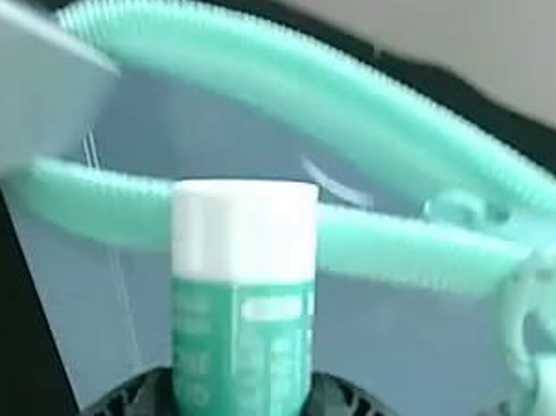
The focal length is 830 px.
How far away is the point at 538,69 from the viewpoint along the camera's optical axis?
0.47 metres

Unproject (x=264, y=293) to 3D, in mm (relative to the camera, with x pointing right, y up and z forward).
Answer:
(-2, -13, 122)

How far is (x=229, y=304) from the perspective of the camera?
12.1 cm

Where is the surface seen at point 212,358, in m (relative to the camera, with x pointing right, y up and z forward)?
(-0.010, -0.022, 0.122)

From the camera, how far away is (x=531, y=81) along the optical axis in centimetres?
47.9

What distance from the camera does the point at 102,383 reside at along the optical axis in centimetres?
36.9

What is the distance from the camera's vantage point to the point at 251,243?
0.399ft

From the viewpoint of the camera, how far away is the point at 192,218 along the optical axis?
12.4 centimetres

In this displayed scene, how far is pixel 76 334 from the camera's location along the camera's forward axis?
389mm

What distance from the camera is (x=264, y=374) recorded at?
4.81 inches

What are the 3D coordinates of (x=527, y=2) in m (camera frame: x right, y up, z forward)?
(0.131, 0.107, 0.449)

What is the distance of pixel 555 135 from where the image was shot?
0.48 meters
